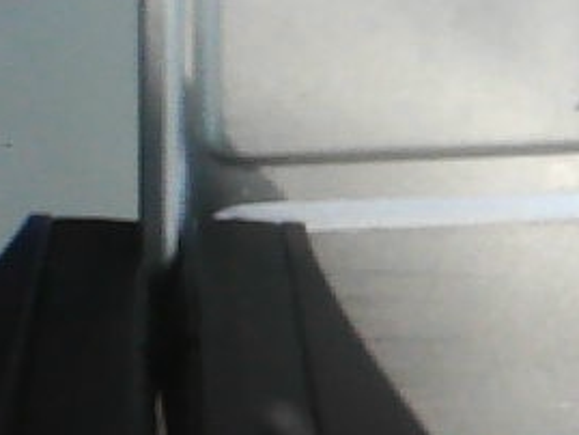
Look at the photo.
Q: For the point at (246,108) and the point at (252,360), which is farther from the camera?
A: the point at (246,108)
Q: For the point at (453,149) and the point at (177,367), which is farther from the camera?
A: the point at (453,149)
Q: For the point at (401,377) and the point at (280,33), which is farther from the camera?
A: the point at (401,377)
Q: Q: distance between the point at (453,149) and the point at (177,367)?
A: approx. 6.2 cm
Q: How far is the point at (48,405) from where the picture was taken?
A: approx. 8.0 cm
